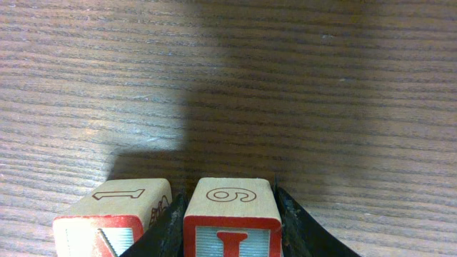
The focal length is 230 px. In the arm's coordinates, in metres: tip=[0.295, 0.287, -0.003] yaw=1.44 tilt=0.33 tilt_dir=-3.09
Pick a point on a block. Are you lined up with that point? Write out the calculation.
Block: pixel (232, 218)
Going straight down, the gripper lands at: (225, 212)
Offset right in the picture ≈ 0.003 m
Offset up in the picture ≈ 0.007 m, after correcting for the viewing angle (in raw pixels, the point is below the landing spot)
Picture right, in the arm's axes = (cos(yaw), sin(yaw)) = (cos(1.44), sin(1.44)) = (0.130, 0.991)
Picture up, in the arm's axes = (-sin(yaw), cos(yaw)) = (-0.991, 0.130)
Move = offset right * picture right + offset up * picture up = 0.003 * (0.130, 0.991) + 0.007 * (-0.991, 0.130) = (-0.007, 0.004) m
New position = tip + move = (0.295, 0.287) + (-0.007, 0.004) = (0.288, 0.291) m
Length of the move = sqrt((-0.007)^2 + 0.004^2) = 0.008 m
Lined up (within 0.02 m)? 0.008 < 0.02, so yes
